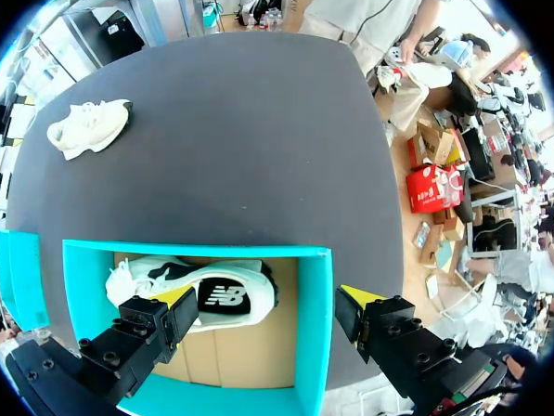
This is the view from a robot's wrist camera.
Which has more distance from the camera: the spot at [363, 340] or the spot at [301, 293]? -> The spot at [301, 293].
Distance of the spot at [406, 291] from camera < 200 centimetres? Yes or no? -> Yes.
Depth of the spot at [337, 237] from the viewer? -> 34.1 centimetres.
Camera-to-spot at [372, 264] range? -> 34.0 centimetres.
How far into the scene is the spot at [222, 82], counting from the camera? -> 37.9 centimetres.
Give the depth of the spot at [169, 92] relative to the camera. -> 36.2 centimetres.
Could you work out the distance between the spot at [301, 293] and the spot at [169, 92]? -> 52.0 centimetres.
